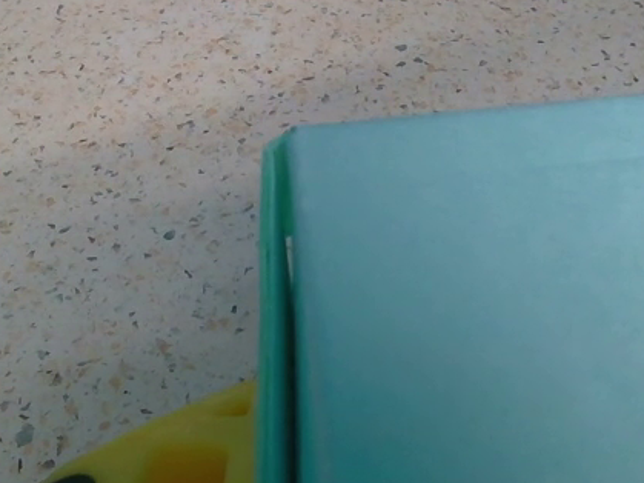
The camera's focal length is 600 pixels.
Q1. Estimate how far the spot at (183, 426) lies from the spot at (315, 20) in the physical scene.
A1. They're about 0.186 metres apart.

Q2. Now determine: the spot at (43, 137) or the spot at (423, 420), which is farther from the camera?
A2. The spot at (43, 137) is the more distant one.

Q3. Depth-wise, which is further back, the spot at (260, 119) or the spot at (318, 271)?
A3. I'd go with the spot at (260, 119).

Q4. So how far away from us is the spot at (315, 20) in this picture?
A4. Somewhere near 0.226 metres.

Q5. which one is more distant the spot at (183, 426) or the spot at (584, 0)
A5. The spot at (584, 0), I'd say.

